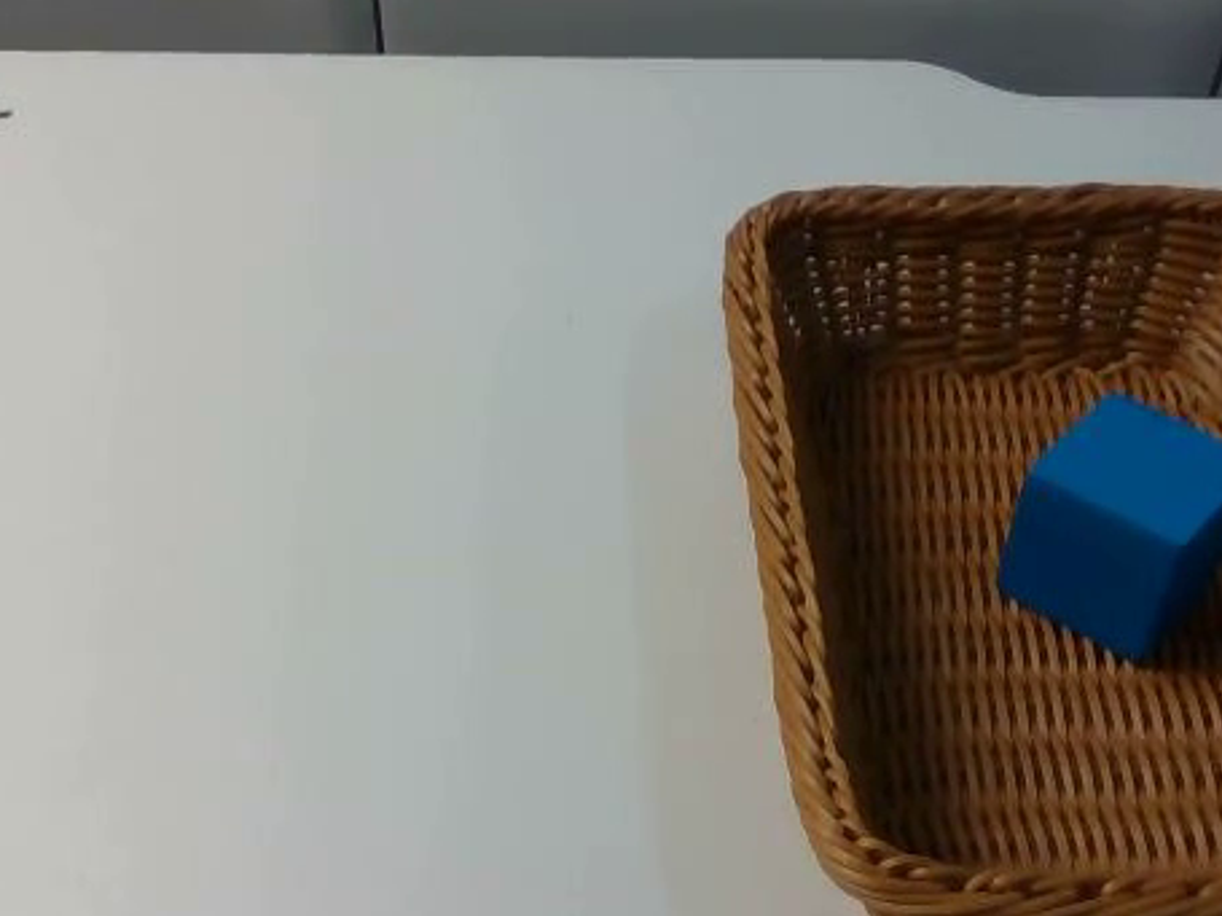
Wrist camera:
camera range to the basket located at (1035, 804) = 18.8 in
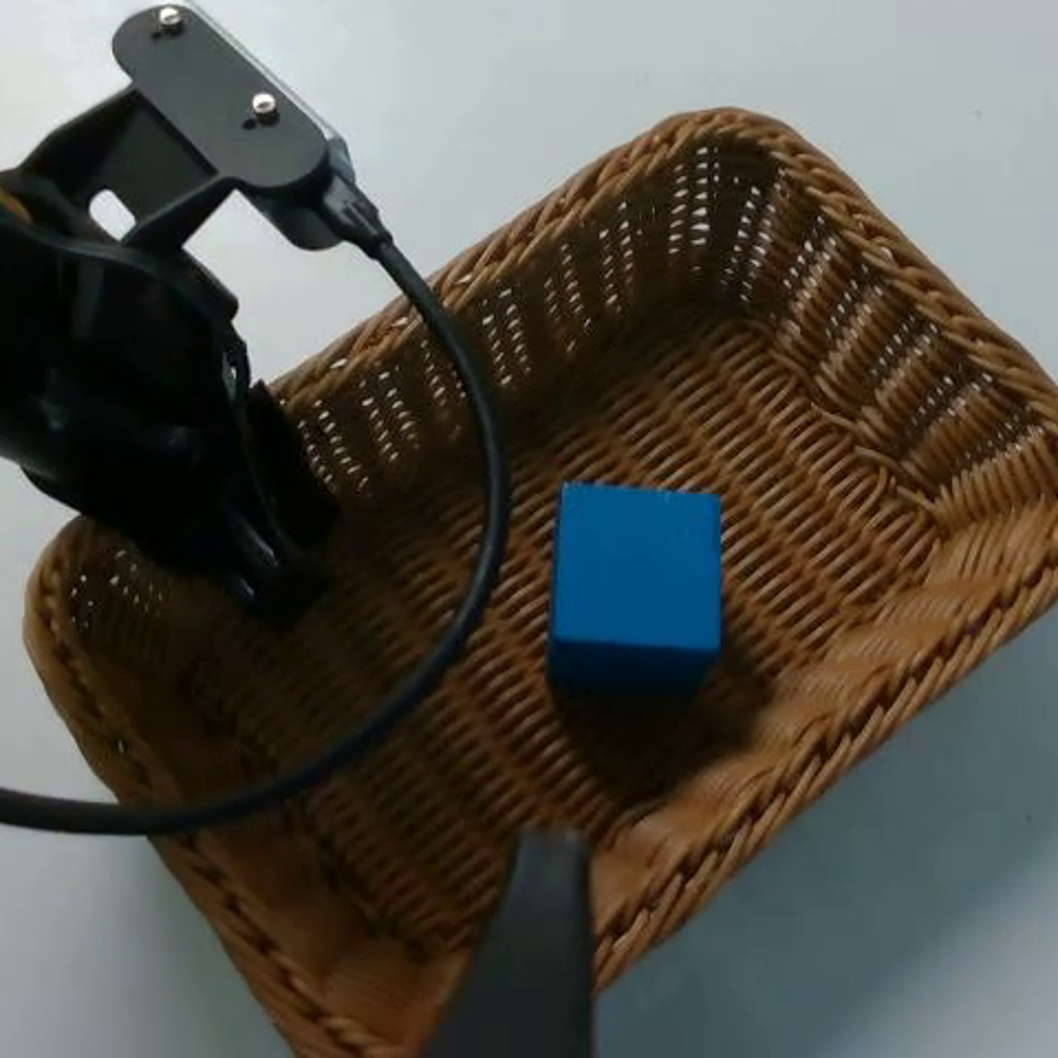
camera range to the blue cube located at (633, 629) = 15.5 in
